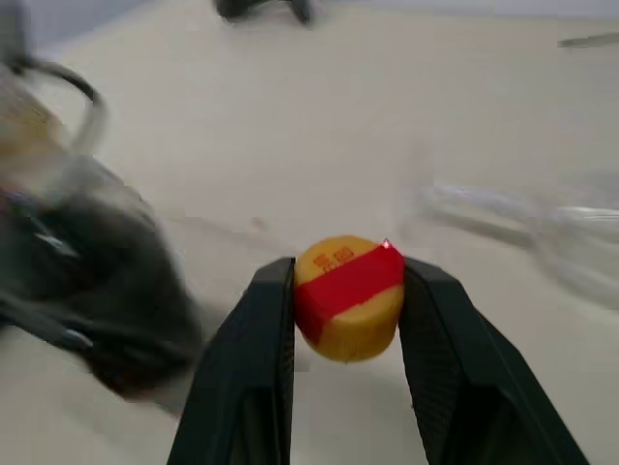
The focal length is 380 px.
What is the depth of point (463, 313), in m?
0.069
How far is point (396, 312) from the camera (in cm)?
8.5
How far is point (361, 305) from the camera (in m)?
0.082
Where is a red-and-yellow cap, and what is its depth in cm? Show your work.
Position in the image: (349, 295)
Edges: (350, 235), (350, 361)
Span in pixels = 361 − 235 = 126 px
Physical span ≈ 3.0 cm
Depth = focal length × physical span ÷ span in pixels = 380 × 3.0 ÷ 126 = 9.0 cm
